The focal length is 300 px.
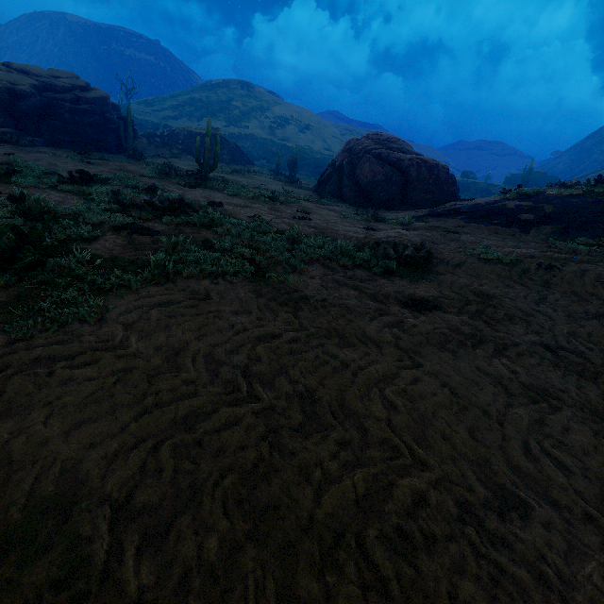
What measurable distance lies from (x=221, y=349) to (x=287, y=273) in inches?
109

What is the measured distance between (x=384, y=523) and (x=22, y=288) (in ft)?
14.4

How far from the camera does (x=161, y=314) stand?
357cm

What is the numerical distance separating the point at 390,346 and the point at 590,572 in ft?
7.59

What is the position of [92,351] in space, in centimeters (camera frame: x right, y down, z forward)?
(-193, 46, 278)

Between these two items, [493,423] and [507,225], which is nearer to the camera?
[493,423]

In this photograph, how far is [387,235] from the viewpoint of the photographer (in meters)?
9.88

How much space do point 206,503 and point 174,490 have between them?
8.5 inches

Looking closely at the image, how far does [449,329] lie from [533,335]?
4.56 ft

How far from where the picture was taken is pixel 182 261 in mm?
5105

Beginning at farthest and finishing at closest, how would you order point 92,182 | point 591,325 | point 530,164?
point 530,164
point 92,182
point 591,325

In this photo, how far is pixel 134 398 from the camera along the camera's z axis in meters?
2.38

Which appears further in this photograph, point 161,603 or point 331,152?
point 331,152

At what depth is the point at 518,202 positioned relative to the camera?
12.3 m

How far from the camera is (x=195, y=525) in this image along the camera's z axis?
1659mm

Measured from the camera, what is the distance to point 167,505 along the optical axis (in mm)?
1732

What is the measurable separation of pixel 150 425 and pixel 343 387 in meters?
1.67

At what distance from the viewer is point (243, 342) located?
336 centimetres

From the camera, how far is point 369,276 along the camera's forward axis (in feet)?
20.6

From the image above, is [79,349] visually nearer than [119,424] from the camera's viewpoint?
No

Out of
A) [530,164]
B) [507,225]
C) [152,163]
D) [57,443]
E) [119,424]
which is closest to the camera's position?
[57,443]

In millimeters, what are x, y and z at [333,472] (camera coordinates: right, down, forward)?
(218, 1175, 2084)

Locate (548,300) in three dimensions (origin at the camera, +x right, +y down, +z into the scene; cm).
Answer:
(501, -3, 612)
